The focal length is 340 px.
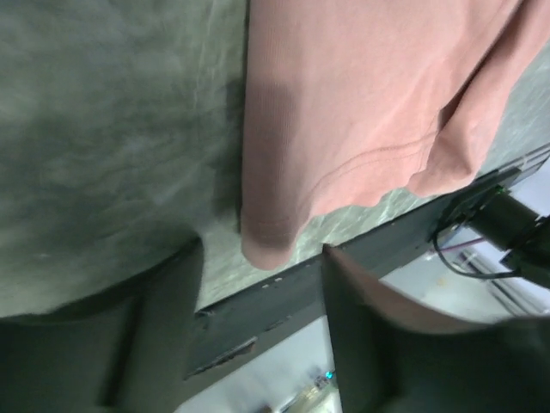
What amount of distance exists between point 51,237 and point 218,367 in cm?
18.9

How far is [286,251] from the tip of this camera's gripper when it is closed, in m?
0.022

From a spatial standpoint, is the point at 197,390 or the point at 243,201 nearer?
the point at 243,201

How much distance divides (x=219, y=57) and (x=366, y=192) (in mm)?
144

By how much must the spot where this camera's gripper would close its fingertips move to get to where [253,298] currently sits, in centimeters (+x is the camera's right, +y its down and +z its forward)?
(-0.8, 4.1, 7.0)

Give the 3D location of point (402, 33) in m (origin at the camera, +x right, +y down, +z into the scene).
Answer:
(0.053, -0.072, 0.136)

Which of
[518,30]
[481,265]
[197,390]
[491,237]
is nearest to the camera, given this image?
[518,30]

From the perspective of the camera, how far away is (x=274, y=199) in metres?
0.143

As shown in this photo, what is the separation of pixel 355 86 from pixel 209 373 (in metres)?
0.220

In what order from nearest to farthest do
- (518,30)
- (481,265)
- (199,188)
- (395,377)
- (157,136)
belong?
(395,377)
(157,136)
(199,188)
(518,30)
(481,265)

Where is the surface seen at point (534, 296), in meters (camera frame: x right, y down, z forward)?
(0.552, 0.185, 0.703)

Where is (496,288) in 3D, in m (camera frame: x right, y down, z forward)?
(0.503, 0.181, 0.753)

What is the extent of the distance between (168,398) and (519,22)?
0.816 ft

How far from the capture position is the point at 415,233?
0.368 meters

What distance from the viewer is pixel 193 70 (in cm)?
9.3

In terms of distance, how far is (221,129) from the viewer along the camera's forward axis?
113 mm

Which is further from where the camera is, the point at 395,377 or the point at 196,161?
the point at 196,161

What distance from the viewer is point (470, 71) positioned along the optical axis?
0.197m

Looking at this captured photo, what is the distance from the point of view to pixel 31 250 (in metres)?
0.100

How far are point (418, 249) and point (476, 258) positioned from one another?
403 millimetres

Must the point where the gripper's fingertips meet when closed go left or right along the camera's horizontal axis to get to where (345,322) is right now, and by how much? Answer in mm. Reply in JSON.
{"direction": "right", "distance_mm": 25}

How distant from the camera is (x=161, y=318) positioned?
0.307 ft

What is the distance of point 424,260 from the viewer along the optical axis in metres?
0.502

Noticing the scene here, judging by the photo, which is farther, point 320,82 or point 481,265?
point 481,265

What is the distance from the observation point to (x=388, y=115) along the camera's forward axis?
17.3cm

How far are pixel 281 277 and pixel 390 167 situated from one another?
10.1 cm

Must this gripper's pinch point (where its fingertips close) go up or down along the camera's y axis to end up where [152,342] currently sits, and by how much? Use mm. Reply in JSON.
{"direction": "down", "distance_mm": 17}
